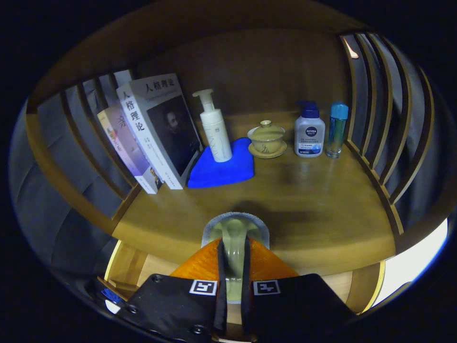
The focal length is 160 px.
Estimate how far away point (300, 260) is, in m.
0.161
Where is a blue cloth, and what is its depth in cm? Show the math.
Position in the image: (211, 174)
Edge pixels: (192, 168), (253, 157)
Size in pixels = √((253 - 192)² + (168 - 157)²) = 62 px
Real size ≈ 12.9 cm
Depth = focal length × real size / size in pixels = 160 × 12.9 / 62 = 33.3 cm
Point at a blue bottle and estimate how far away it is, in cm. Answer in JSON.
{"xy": [338, 117], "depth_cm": 22.7}
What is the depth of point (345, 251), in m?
0.148
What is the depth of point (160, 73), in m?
0.271
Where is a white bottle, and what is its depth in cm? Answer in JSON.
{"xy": [308, 123], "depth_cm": 25.7}
